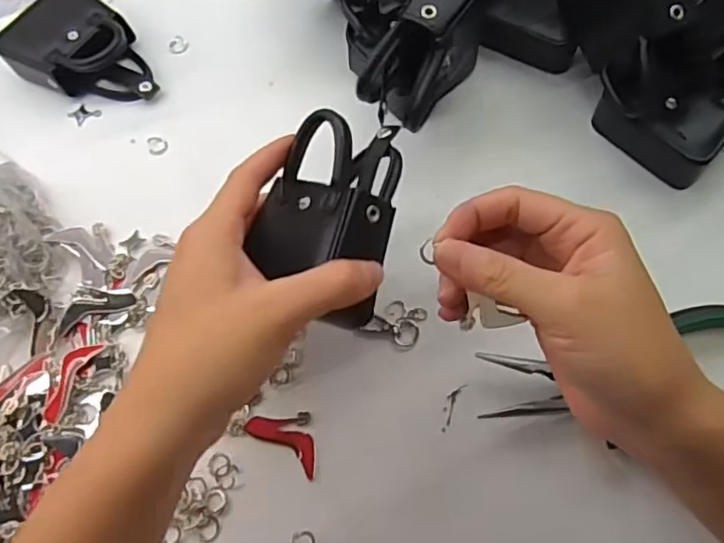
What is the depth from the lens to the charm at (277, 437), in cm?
32.9
